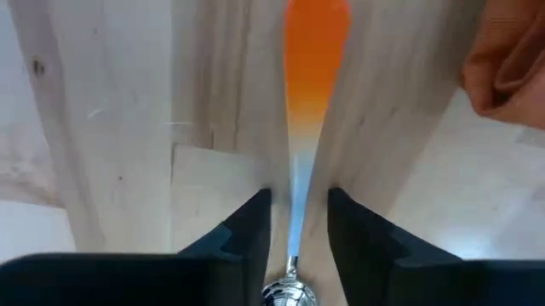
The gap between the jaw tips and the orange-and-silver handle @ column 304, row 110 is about 0.05 m.
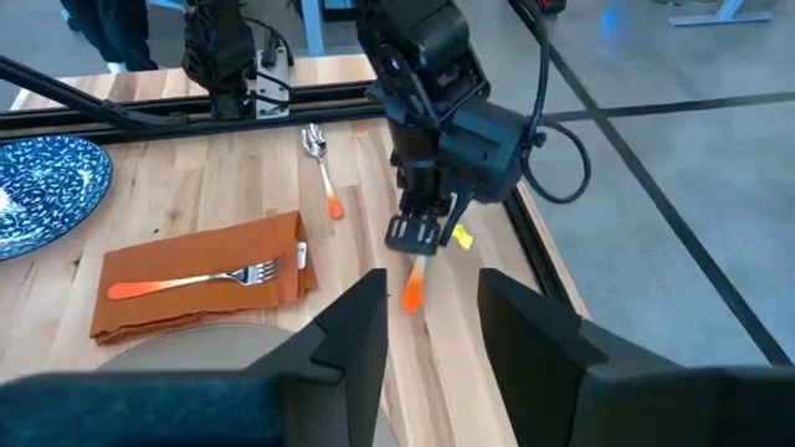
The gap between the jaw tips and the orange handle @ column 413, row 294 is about 0.35 m.
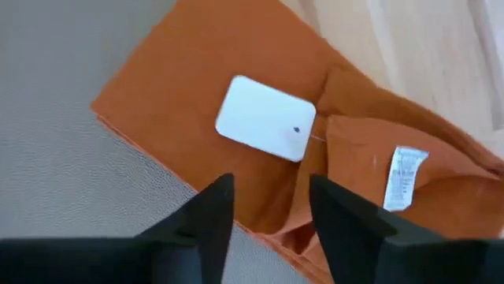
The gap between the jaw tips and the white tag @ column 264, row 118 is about 0.05 m.
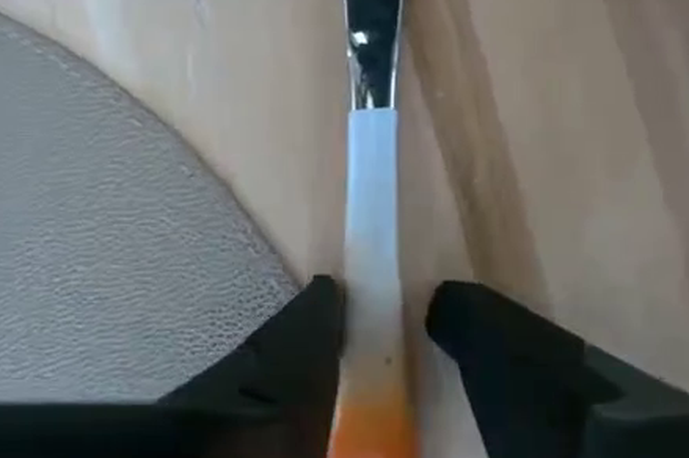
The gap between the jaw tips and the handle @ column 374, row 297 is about 0.02 m.
